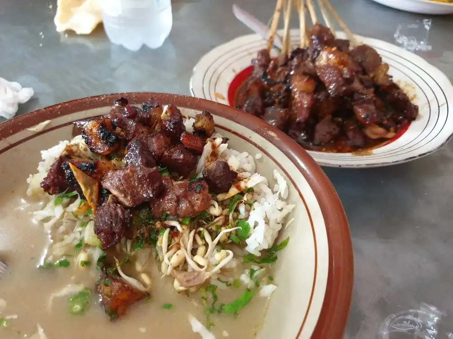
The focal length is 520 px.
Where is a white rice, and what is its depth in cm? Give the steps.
Position in the image: (238, 162)
Opposite edges: (28, 194), (287, 194)
Size in pixels = 287 - 28 = 259 px
True size: about 13.5 cm
Distance from the camera = focal length * true size / size in pixels = 520 * 13.5 / 259 = 27.1 cm
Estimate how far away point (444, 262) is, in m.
0.303
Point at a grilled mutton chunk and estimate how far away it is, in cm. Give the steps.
Position in the image: (133, 184)
Opposite edges: (102, 184), (162, 185)
Size in pixels = sqrt((162 - 102)^2 + (185 - 184)^2) = 60 px
True size: about 3.0 cm
Distance from the camera = focal length * true size / size in pixels = 520 * 3.0 / 60 = 26.0 cm
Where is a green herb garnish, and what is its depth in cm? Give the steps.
Position in the image: (238, 302)
Opposite edges: (224, 312), (255, 290)
Size in pixels = sqrt((255 - 224)^2 + (312 - 290)^2) = 38 px
True size: about 1.8 cm
Distance from the camera = focal length * true size / size in pixels = 520 * 1.8 / 38 = 24.6 cm
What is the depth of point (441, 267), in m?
0.300
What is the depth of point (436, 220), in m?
0.326
